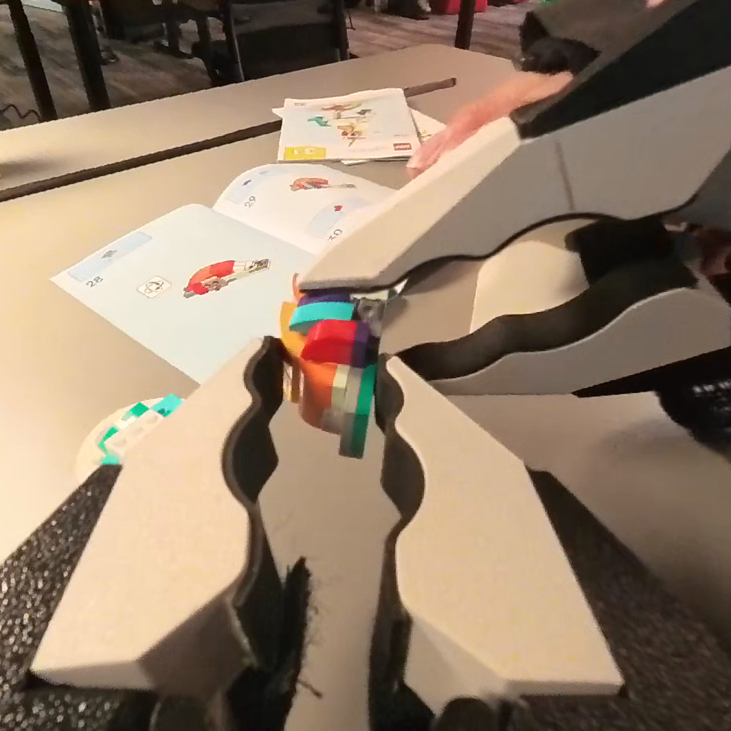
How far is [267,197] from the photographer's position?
0.40m

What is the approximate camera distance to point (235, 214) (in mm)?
401

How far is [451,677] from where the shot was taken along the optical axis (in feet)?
0.21

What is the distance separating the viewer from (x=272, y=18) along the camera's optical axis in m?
2.05

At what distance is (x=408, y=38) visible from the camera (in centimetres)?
468.3

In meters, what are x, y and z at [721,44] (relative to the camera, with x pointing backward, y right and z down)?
(-0.112, 0.062, -0.057)

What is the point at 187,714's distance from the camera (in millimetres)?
54

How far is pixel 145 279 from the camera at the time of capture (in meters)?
0.33

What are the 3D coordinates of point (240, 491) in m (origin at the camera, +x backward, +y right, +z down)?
(-0.095, -0.023, 0.023)

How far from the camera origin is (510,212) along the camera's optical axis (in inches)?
5.09

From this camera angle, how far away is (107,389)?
25.8cm
